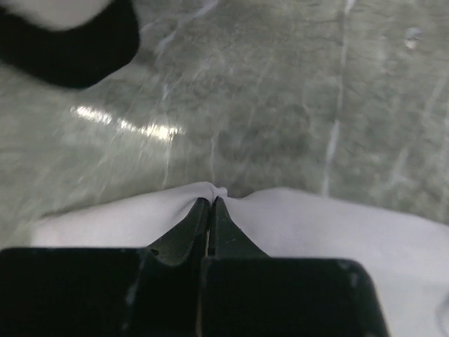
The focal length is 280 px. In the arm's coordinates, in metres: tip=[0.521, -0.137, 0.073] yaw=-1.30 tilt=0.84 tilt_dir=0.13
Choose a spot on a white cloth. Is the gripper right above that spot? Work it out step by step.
White cloth: pixel (401, 248)
Going straight down, the gripper lands at: (204, 191)
Gap right in the image ≈ 0.161 m
Gap up in the image ≈ -0.049 m
Image right, in the arm's axes = (cos(yaw), sin(yaw)) = (cos(-1.30), sin(-1.30)) = (0.267, -0.964)
Image up, in the arm's axes = (-sin(yaw), cos(yaw)) = (0.964, 0.267)
Move = gap right · image right + gap up · image up = 0.161 · (0.267, -0.964) + (-0.049) · (0.964, 0.267) = (-0.004, -0.168) m
Goal = tip + move = (0.521, -0.137) + (-0.004, -0.168) = (0.517, -0.305) m
Distance to move = √((-0.004)² + (-0.168)²) = 0.168 m
Lined up (within 0.02 m)? 0.168 ≥ 0.02, so no
